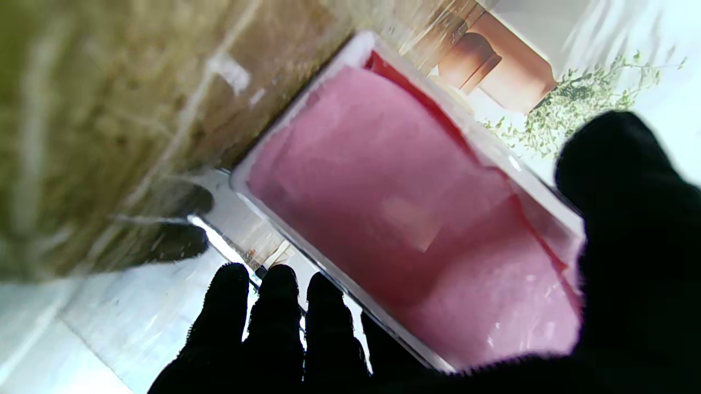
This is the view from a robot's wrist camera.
<question>Depth of pixel (661, 49) from the viewer? Reply in plain English.</question>
<answer>It's about 16.0 in away.</answer>
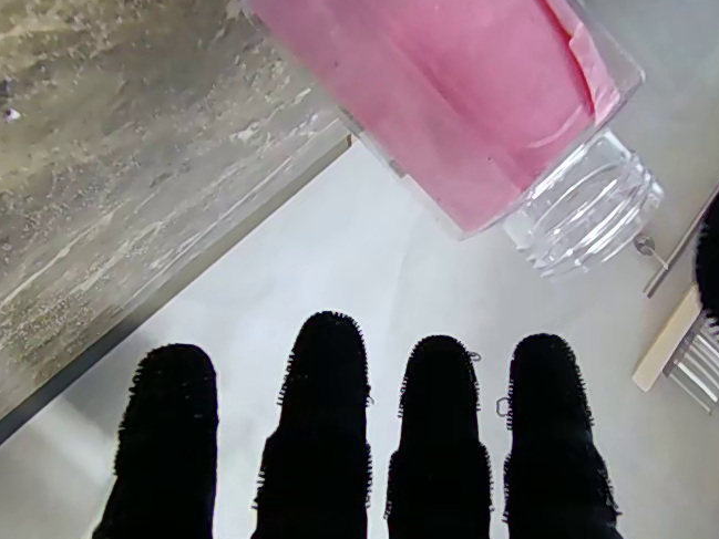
<question>Depth of pixel (651, 266) from the viewer? Reply in plain English.</question>
<answer>It's about 28.7 in away.</answer>
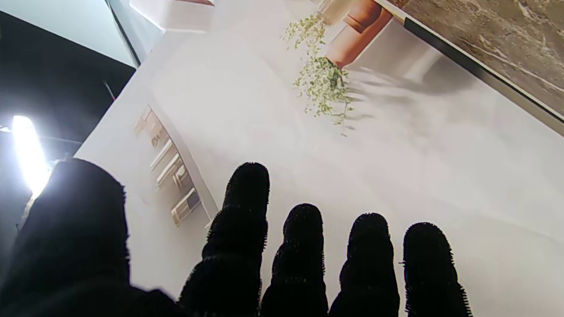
<question>Depth of pixel (302, 49) from the viewer? Reply in plain English.</question>
<answer>It's about 31.9 in away.</answer>
